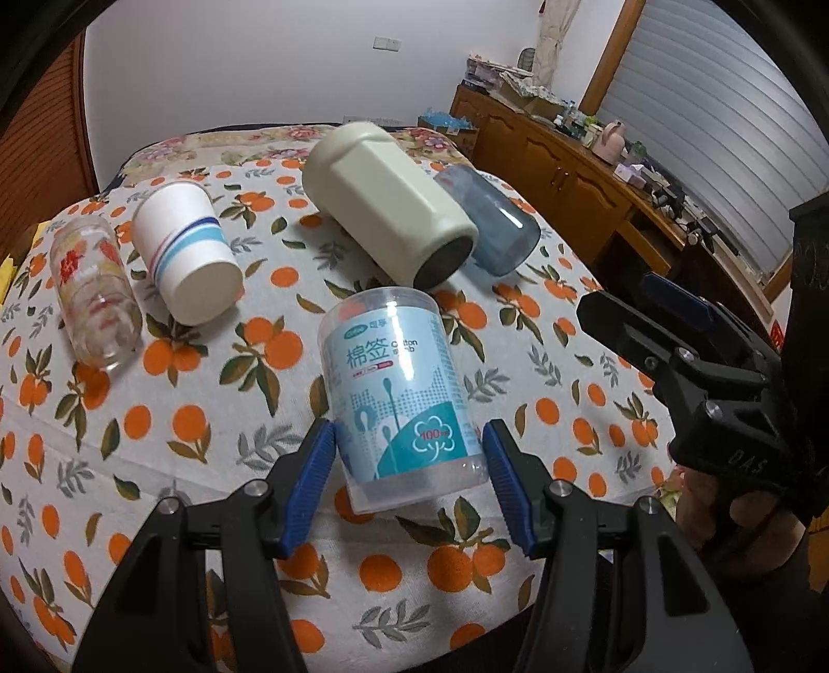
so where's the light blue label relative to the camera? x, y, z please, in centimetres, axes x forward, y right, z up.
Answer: [10.4, -0.5, -2.1]
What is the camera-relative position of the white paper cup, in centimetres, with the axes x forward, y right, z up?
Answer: [13.9, -13.2, 5.8]
